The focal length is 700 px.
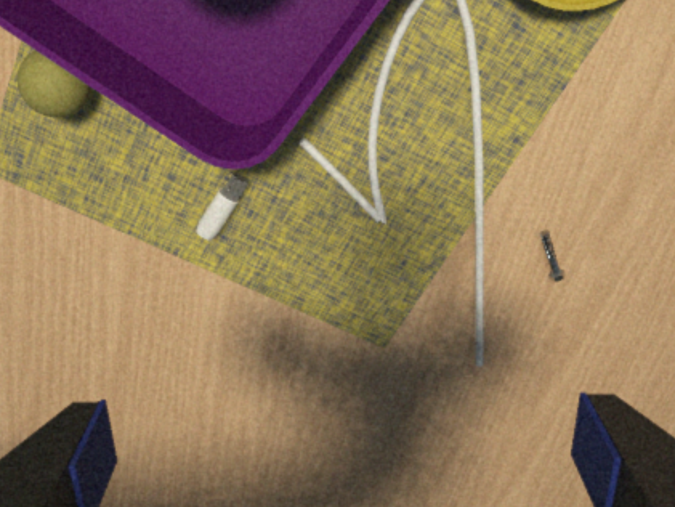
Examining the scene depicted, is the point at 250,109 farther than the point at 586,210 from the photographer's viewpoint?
No

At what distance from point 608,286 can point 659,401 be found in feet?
0.379

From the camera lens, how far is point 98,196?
0.450 metres

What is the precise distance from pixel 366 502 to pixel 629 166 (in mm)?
340

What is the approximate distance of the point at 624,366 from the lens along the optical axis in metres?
0.512

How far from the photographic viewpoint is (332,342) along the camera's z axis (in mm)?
506

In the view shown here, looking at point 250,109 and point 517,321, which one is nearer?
point 250,109

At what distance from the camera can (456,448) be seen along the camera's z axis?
55.4 cm

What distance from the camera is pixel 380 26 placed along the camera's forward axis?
0.395m

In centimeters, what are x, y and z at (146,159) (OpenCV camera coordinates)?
(-12.1, -5.9, 43.7)

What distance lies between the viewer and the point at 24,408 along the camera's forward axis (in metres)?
0.541

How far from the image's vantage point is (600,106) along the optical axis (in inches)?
16.45

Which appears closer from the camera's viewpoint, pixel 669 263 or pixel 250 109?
pixel 250 109

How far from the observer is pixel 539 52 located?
15.80 inches

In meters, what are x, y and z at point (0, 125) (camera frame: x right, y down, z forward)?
(-0.209, -0.079, 0.427)

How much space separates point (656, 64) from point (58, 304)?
42.0cm

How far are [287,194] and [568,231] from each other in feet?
0.609
